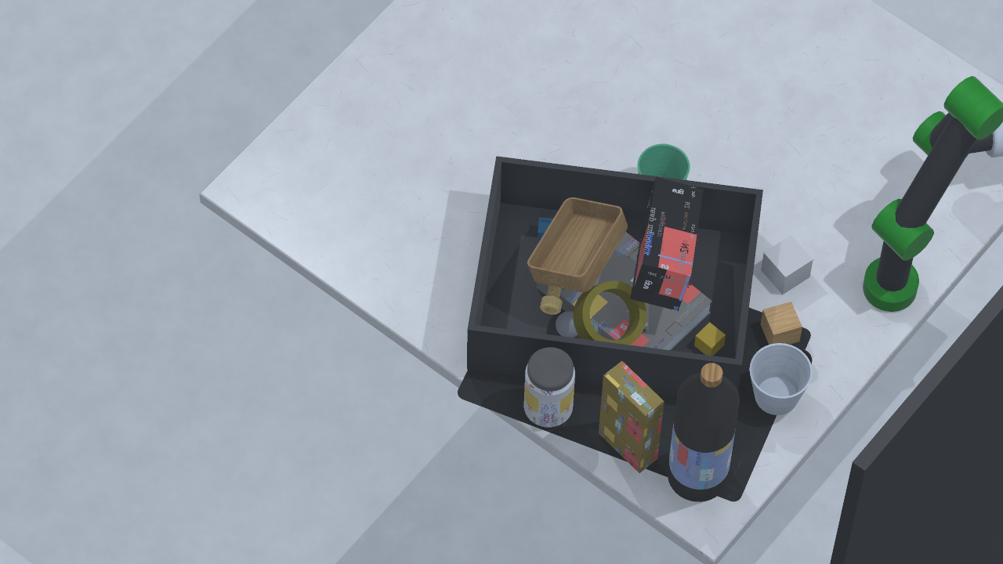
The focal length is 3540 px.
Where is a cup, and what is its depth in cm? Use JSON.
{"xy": [780, 377], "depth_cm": 522.8}
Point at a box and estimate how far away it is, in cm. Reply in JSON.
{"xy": [667, 244], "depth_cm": 515.0}
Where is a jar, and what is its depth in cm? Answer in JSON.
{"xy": [549, 387], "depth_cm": 508.0}
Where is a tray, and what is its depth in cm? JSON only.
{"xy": [577, 244], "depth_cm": 523.9}
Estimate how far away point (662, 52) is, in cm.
552.0
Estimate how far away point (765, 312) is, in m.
5.237
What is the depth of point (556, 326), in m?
5.240
